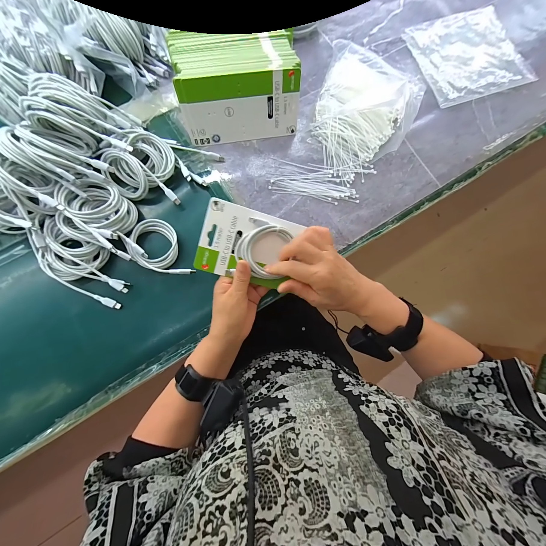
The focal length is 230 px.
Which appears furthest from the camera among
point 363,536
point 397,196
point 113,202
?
point 397,196

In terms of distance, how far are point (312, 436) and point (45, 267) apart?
0.443 metres

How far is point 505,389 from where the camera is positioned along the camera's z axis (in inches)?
10.33

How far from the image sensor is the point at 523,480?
16.5cm

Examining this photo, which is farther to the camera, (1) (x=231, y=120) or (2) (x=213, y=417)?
(1) (x=231, y=120)

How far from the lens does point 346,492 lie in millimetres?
178

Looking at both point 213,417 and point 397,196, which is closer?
point 213,417

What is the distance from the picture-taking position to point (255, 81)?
1.162 feet

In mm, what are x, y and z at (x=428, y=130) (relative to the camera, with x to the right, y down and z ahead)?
(301, -275, 448)

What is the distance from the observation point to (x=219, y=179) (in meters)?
0.413

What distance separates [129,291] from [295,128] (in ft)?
1.340

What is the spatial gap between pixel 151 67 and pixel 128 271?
38.8 centimetres

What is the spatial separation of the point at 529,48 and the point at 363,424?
84.1 centimetres

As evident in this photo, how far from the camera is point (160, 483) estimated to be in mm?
252

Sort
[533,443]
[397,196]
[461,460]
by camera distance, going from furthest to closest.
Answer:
1. [397,196]
2. [533,443]
3. [461,460]

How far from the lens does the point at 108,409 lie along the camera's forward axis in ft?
5.913

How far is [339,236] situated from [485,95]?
1.399 feet

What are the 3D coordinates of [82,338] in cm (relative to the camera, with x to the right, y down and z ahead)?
(-29.7, 10.3, 36.2)

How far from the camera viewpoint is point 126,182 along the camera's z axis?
1.302 feet

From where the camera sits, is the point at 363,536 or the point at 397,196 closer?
the point at 363,536

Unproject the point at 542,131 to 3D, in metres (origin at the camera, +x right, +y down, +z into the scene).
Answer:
(0.534, -0.281, 0.459)

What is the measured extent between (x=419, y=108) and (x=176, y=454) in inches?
27.53

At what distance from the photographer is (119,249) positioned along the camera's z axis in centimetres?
37.0
